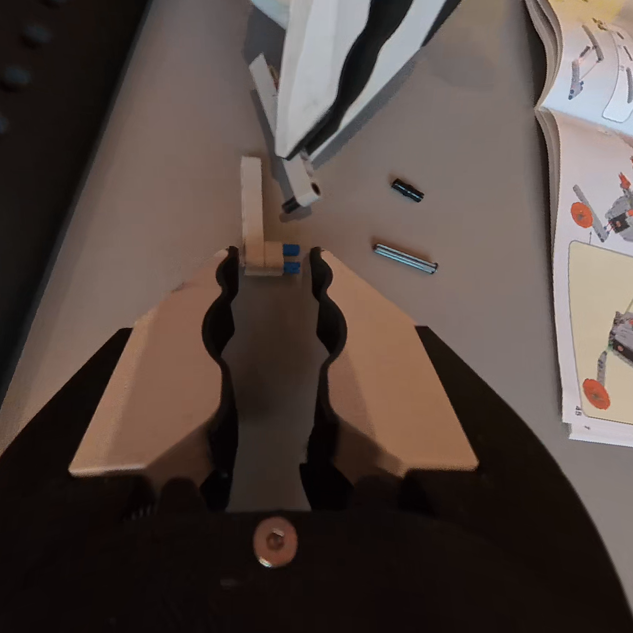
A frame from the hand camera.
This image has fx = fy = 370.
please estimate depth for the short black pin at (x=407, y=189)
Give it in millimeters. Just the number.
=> 183
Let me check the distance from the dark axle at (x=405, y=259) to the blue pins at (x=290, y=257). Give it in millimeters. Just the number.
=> 55
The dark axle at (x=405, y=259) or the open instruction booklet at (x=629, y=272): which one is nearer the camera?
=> dark axle
